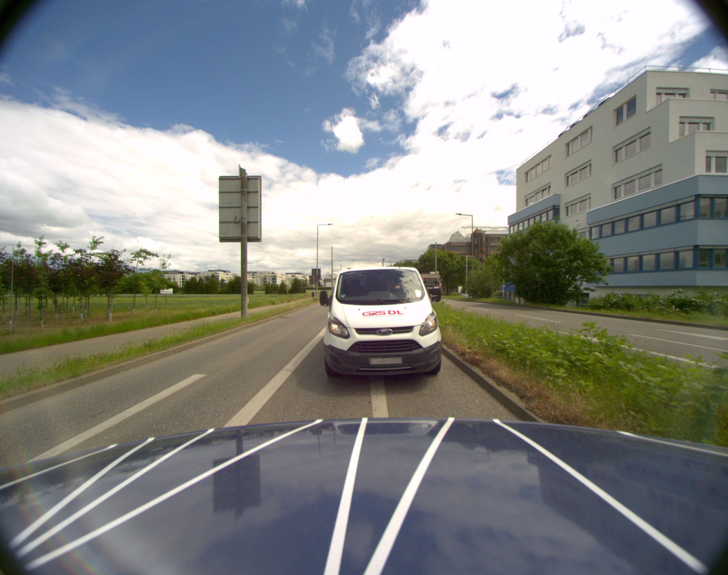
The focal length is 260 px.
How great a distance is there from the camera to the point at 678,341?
23.8ft

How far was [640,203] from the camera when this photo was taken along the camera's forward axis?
2213cm

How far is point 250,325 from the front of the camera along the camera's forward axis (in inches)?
428

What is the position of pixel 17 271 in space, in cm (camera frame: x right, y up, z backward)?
(-2325, 128, -1708)

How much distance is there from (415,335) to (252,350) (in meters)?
5.33

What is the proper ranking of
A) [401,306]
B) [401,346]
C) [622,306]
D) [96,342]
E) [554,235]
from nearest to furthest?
[401,346]
[401,306]
[96,342]
[554,235]
[622,306]

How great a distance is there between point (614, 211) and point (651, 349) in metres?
26.0

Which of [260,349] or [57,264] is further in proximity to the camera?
[57,264]

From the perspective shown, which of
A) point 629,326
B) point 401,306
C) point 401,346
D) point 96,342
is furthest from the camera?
point 96,342

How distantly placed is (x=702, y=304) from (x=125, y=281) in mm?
36941

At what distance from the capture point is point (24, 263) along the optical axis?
65.1 feet

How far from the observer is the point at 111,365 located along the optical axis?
539 cm

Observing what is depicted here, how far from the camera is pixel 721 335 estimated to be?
26.7 ft

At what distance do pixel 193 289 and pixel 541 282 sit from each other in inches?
3155

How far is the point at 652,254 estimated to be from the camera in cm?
2131

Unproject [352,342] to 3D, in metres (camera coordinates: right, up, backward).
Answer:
(-0.19, -0.74, -3.64)

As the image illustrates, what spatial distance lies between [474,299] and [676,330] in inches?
739

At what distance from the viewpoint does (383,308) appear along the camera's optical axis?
4.24 metres

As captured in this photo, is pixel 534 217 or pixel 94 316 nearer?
pixel 94 316

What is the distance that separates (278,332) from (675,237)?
29.5 metres

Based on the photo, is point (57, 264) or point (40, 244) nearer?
point (57, 264)

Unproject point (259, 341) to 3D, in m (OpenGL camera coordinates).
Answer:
(-3.49, -1.67, -8.44)

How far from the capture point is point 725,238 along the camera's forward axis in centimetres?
1848
